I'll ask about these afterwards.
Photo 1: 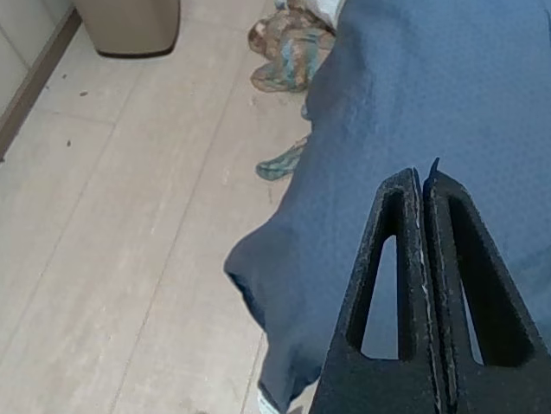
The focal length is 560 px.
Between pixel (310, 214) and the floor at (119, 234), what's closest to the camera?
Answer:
Should be pixel (310, 214).
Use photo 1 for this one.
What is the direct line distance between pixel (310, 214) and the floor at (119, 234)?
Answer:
Around 748 mm.
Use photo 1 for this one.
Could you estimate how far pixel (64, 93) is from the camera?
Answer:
1247 mm, roughly.
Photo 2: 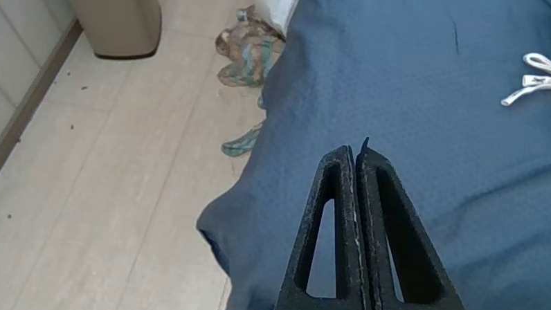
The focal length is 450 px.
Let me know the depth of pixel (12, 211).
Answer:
Somewhere near 900 mm.
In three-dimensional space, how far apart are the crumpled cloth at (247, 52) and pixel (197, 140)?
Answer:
About 306 mm, straight-line.
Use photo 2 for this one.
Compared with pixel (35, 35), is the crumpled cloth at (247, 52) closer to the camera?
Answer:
No.
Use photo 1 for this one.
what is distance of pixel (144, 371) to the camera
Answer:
It's about 1001 mm away.
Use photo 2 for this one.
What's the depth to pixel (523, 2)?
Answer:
Approximately 526 mm.
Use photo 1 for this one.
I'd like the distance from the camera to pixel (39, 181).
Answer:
Its depth is about 1203 mm.
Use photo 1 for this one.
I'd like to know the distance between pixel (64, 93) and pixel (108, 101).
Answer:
It's about 95 mm.
